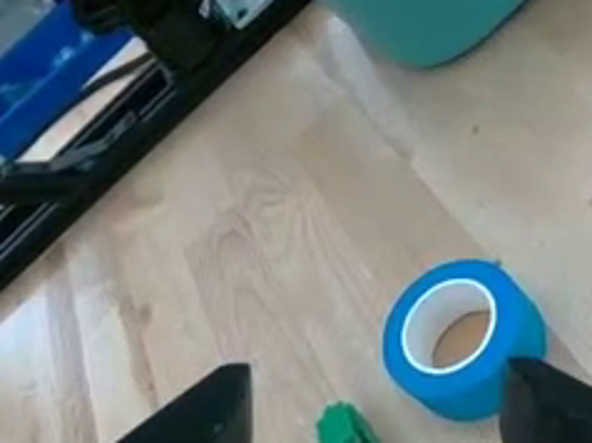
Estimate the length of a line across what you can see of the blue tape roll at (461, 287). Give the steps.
True span ≈ 6.0 cm
Opposite edges: (413, 397), (509, 280)
Span in pixels = √((509 - 413)² + (397 - 280)²) = 151 px
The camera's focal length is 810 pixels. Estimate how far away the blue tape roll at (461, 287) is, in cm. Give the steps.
Distance from the camera = focal length · true span / span in pixels = 810 · 6.0 / 151 = 32.2 cm
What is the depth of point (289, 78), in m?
0.550
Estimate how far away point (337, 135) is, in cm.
48.2
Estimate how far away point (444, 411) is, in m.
0.320
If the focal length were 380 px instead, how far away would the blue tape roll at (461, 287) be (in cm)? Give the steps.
Distance from the camera = focal length · true span / span in pixels = 380 · 6.0 / 151 = 15.1 cm
